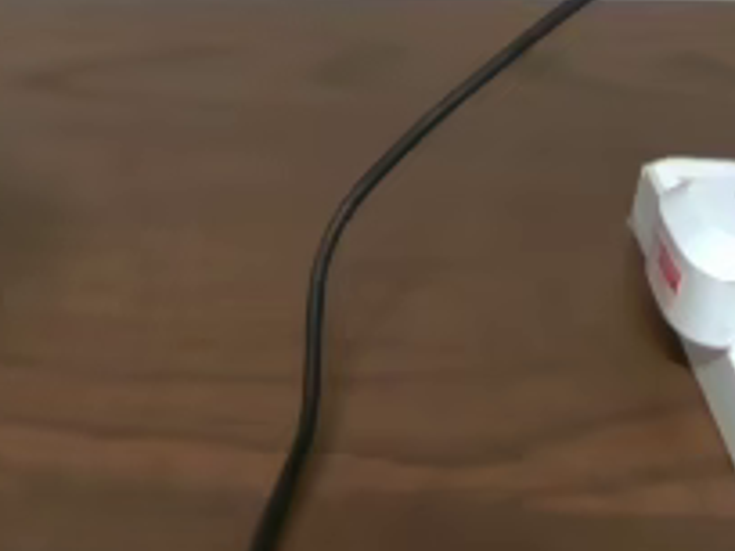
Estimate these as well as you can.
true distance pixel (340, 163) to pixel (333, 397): 13.5 centimeters
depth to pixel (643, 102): 51.7 centimeters
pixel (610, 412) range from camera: 35.8 centimeters
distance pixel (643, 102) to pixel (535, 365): 18.9 centimeters
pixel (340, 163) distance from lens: 46.4 centimeters
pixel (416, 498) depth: 32.6 centimeters
